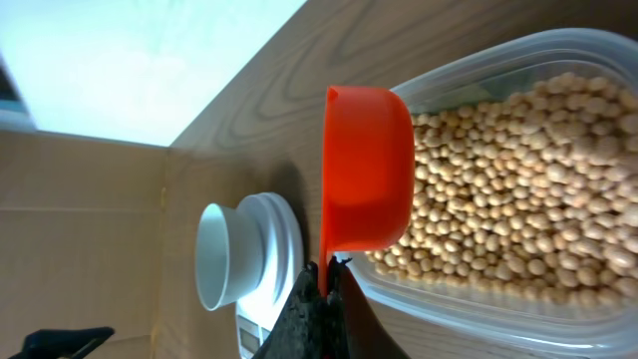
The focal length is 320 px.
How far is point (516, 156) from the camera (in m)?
0.14
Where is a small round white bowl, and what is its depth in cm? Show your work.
Pixel: (229, 248)
Edges: (229, 208), (229, 302)
Size in pixels = 302 - 208 = 94 px
Physical size ≈ 9.8 cm
Distance = focal length × physical size / size in pixels = 320 × 9.8 / 94 = 33.4 cm
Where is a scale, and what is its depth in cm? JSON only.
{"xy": [264, 207], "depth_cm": 37.0}
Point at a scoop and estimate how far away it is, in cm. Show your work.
Pixel: (369, 136)
Edges: (323, 190), (412, 193)
Size in pixels = √((412 - 323)² + (193 - 190)²) = 89 px
Physical size ≈ 2.7 cm
Distance = focal length × physical size / size in pixels = 320 × 2.7 / 89 = 9.7 cm
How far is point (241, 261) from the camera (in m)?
0.33
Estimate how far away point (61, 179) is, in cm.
92.7
